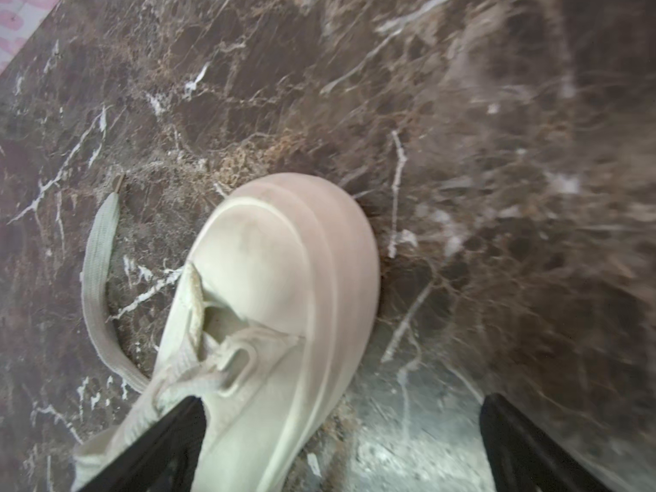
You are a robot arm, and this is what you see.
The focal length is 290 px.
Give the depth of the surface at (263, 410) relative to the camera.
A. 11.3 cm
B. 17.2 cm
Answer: A
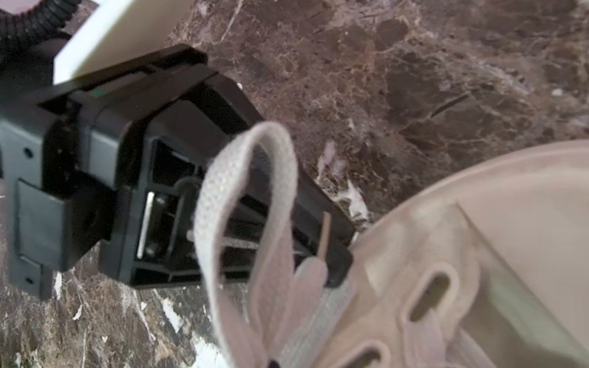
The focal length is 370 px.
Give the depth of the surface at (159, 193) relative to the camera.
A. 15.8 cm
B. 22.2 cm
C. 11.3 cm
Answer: C
